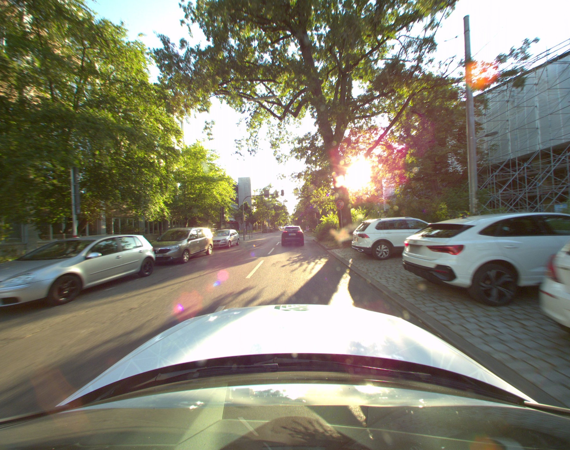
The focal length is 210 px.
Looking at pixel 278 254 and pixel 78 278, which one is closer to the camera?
pixel 78 278

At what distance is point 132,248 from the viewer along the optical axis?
22.5 ft

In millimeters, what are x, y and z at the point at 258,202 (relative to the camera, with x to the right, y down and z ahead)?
(-7613, -5158, 53417)

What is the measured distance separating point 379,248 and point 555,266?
5.89m

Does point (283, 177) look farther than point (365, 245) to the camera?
Yes

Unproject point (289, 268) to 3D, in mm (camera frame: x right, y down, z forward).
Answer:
(-2, 1613, 7810)

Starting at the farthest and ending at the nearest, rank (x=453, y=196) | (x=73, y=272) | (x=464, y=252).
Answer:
(x=453, y=196), (x=73, y=272), (x=464, y=252)

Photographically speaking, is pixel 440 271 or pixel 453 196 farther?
pixel 453 196

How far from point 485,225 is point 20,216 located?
14502 millimetres

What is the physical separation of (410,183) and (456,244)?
90.9ft

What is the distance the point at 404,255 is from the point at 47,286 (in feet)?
25.3

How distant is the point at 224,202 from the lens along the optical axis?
23.9 m

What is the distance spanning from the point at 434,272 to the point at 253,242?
19660mm

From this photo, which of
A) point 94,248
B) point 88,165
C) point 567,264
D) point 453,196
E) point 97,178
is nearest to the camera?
point 567,264

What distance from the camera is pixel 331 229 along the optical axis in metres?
16.5

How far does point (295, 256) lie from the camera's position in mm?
10741

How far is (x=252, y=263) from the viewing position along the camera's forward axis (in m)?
8.97

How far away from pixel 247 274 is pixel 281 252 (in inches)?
224

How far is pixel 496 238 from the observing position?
3.85 m

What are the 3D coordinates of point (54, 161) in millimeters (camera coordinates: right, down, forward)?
(-7676, -2026, 6979)

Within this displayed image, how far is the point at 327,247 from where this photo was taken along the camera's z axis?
13.9 m

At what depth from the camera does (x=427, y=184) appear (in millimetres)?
28480

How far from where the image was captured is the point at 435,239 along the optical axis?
4167 millimetres
